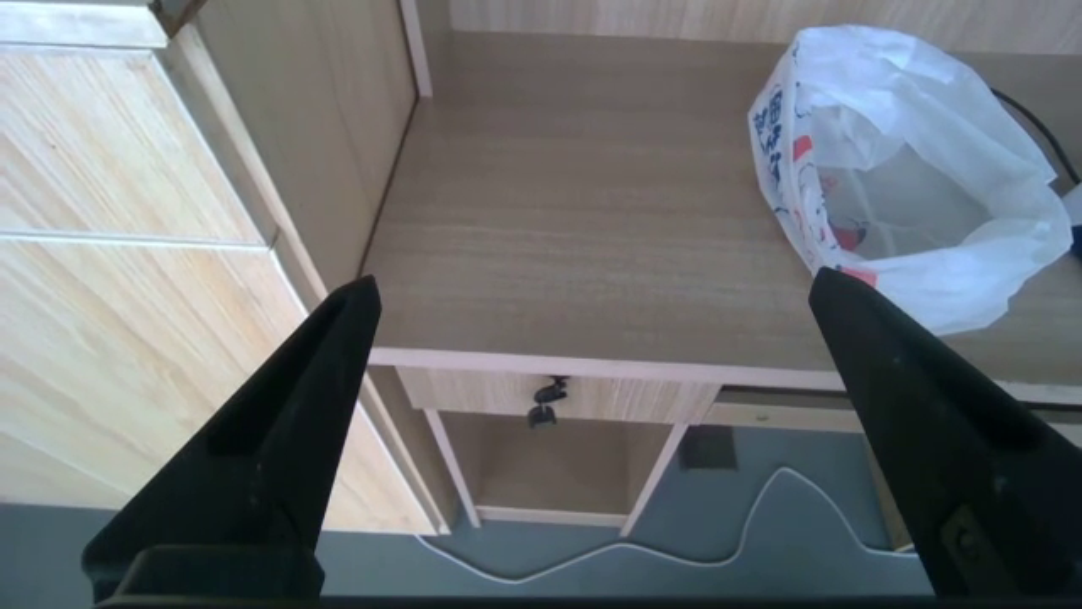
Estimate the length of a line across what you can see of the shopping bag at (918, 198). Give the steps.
Actual size ≈ 27.7 cm
Endpoints: (779, 59), (1015, 295)
Size in the image = √((1015 − 779)² + (295 − 59)²) = 334 px
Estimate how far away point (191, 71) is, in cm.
27.3
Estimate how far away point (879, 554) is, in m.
1.039
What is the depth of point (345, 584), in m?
1.013
